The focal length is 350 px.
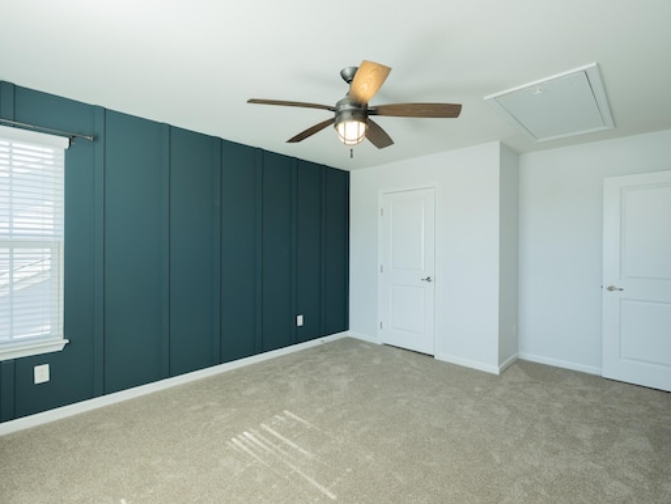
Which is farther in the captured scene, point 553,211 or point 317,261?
point 317,261

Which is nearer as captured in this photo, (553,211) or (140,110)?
(140,110)

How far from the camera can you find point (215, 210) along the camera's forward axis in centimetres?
367

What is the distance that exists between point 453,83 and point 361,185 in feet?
8.95

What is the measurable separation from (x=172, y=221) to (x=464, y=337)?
334 cm

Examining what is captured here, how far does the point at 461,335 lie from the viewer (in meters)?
4.07

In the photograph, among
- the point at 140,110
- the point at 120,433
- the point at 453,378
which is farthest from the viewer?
the point at 453,378

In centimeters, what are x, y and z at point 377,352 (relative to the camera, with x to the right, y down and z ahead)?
(52, 126, 447)

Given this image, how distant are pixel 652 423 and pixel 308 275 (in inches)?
138

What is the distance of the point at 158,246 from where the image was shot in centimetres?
326

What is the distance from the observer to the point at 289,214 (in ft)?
14.5

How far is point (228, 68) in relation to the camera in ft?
7.41

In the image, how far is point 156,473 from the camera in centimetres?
208

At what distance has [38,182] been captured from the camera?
8.42ft

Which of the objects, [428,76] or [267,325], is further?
[267,325]

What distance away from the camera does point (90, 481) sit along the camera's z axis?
6.54ft

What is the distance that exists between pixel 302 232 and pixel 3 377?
3082 millimetres

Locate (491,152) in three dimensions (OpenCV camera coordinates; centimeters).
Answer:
(166, -106, 380)

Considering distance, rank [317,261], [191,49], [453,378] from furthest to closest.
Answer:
[317,261] > [453,378] > [191,49]

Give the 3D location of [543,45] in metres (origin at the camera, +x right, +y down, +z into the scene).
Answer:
(1.15, -1.15, 1.98)

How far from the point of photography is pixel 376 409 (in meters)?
2.94

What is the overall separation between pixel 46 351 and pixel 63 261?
68cm

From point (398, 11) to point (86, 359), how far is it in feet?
10.7
